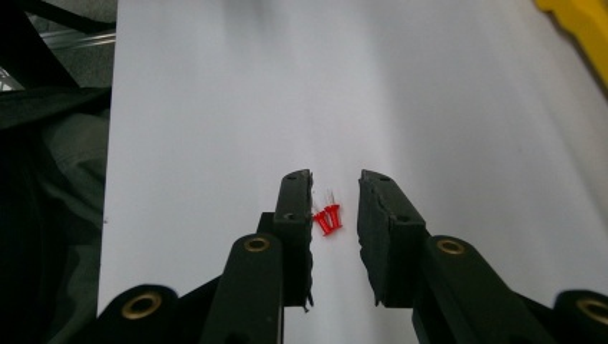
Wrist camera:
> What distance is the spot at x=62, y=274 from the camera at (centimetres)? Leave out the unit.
26.8
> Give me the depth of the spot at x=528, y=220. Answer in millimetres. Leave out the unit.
170
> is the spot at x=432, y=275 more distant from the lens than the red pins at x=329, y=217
Nope
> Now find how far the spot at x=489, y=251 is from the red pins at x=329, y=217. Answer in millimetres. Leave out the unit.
88
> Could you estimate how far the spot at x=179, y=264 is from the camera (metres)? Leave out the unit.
0.178
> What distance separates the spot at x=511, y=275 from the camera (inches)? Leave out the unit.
6.3
